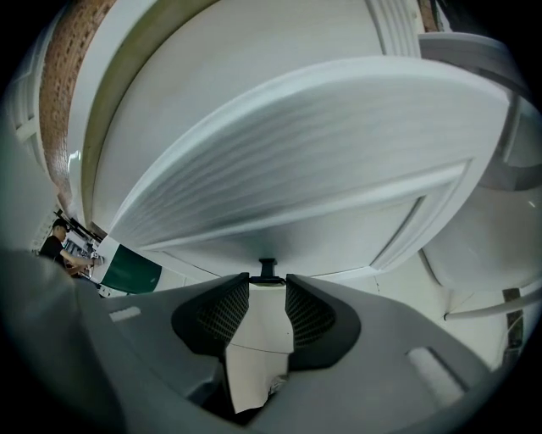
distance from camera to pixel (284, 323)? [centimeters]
48.0 cm

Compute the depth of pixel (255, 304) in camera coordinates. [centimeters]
57.5 cm

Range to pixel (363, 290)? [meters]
0.440 m

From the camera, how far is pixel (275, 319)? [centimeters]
50.2 cm

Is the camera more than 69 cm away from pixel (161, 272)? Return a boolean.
true

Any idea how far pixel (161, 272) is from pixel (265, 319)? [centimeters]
121.6 cm

